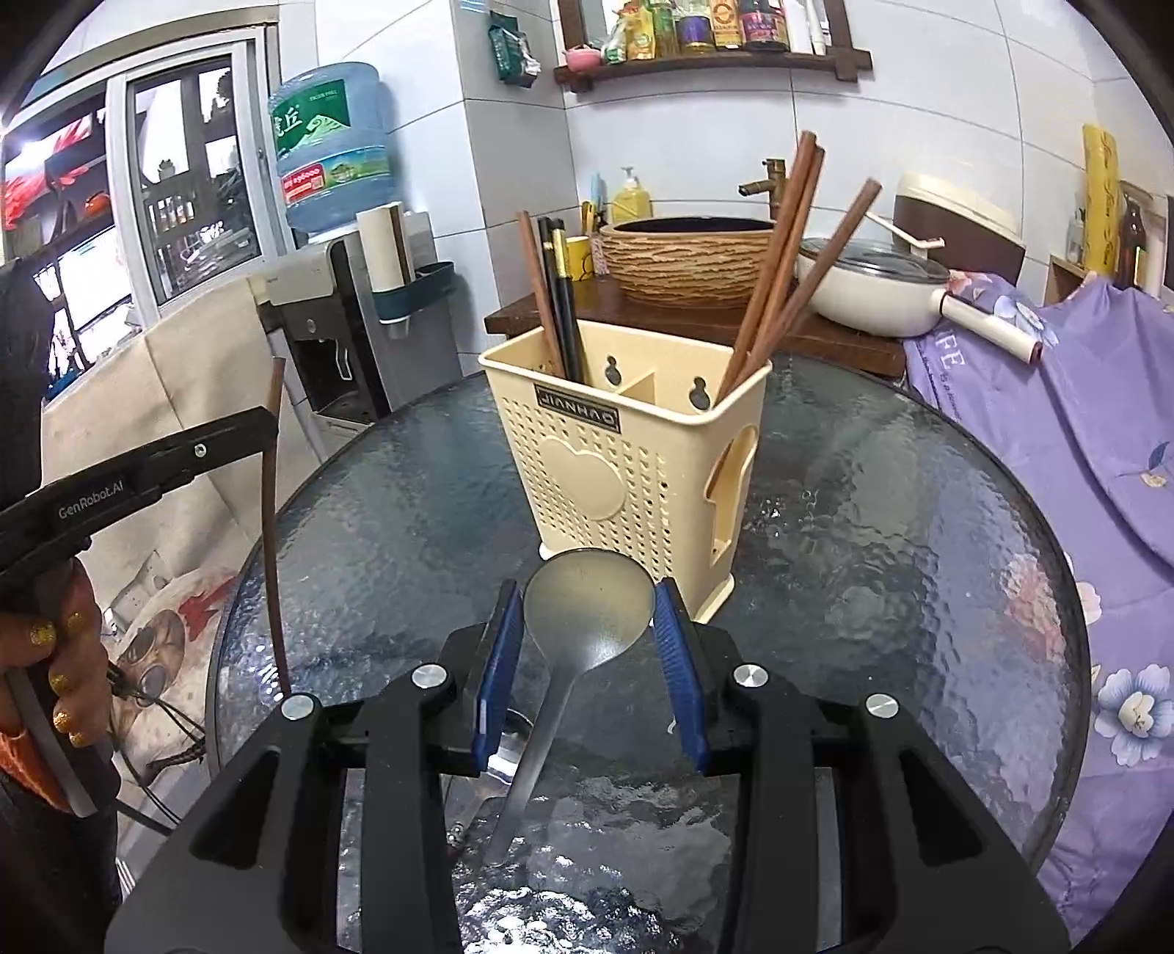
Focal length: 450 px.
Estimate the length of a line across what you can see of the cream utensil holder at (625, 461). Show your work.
Real size ≈ 13.6 cm
Edges: (511, 449), (747, 488)
Apparent size = sqrt((747 - 511)^2 + (488 - 449)^2) = 239 px
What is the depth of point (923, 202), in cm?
54.8
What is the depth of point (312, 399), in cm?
100.8
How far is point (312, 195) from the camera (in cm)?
66.9
